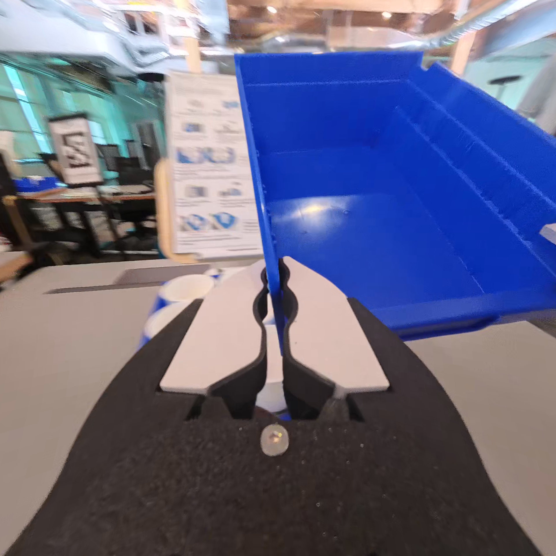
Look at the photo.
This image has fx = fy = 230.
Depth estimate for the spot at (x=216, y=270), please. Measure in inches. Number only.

26.6

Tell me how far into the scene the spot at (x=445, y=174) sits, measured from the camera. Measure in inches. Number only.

9.4

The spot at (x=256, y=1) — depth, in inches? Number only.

138.4

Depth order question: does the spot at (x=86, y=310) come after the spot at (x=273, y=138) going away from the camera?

Yes.

